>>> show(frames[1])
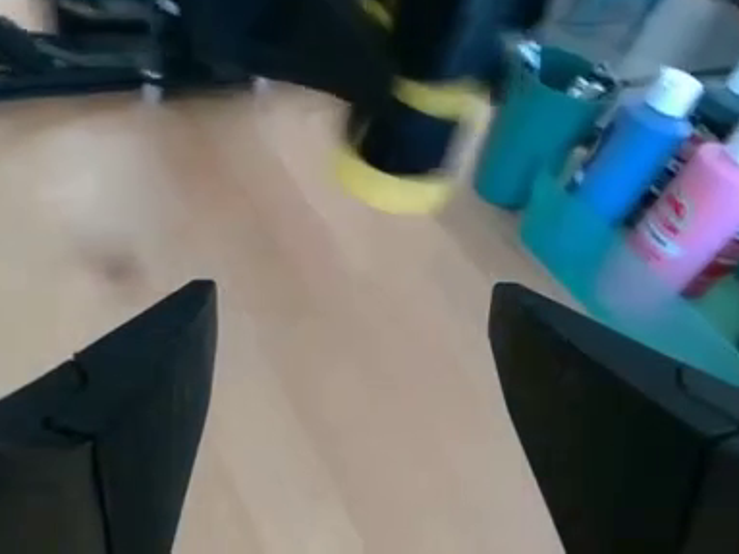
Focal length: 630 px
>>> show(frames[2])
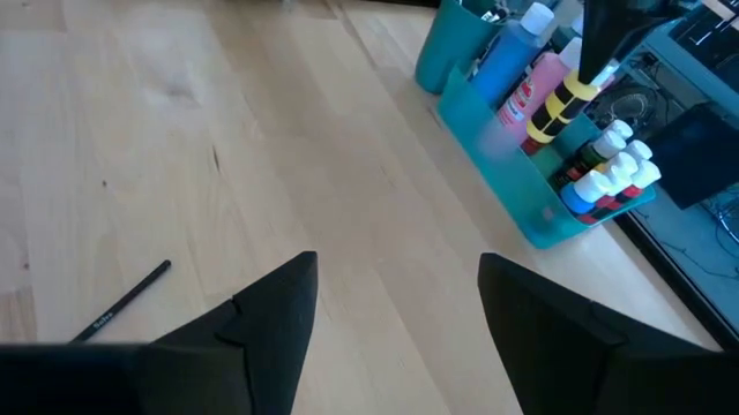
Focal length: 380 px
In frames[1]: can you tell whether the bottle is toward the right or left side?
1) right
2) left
1)
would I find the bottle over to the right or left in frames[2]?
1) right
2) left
1)
